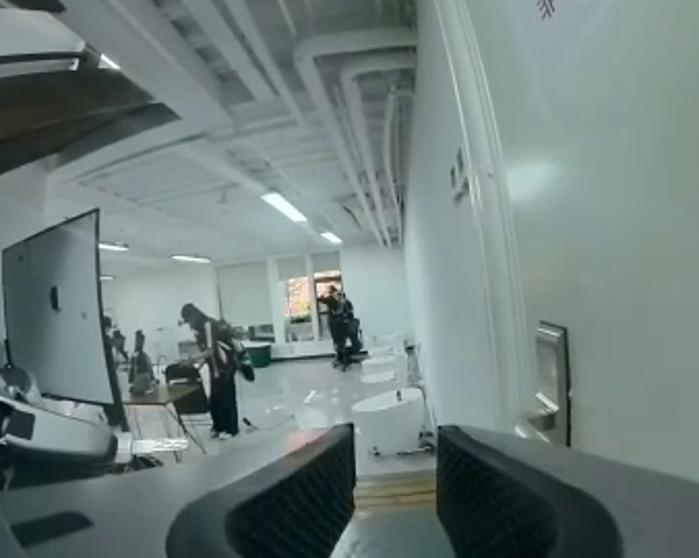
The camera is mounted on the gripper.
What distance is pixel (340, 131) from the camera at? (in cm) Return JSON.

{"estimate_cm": 187.9}

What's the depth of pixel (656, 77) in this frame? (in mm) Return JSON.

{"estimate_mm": 126}

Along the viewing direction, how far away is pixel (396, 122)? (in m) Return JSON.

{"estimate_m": 1.805}

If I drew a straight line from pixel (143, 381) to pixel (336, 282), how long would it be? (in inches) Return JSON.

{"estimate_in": 108.2}

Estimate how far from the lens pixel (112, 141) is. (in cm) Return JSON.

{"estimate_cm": 177.1}

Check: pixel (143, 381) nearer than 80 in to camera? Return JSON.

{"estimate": false}

